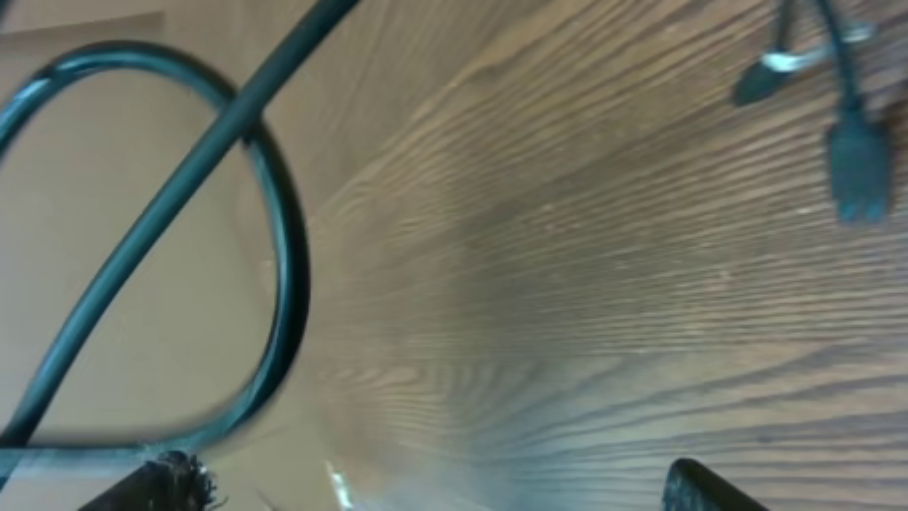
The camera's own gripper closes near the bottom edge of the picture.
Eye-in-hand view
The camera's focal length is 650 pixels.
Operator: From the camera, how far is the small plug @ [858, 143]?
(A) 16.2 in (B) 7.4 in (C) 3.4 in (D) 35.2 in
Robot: B
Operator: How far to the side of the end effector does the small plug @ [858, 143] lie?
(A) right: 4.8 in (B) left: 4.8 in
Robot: A
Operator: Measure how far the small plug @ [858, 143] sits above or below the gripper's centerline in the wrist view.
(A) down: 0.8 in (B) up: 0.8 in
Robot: B
